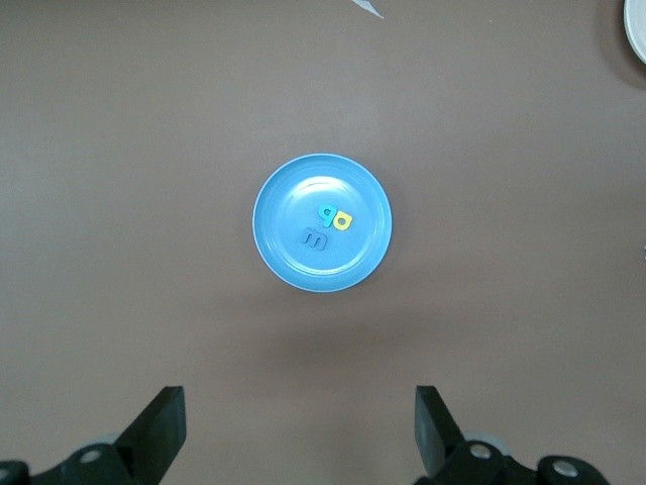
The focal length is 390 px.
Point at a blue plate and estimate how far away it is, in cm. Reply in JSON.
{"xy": [278, 248], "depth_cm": 57.6}
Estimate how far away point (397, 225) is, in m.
0.576
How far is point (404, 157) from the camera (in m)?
0.562
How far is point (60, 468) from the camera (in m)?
0.103
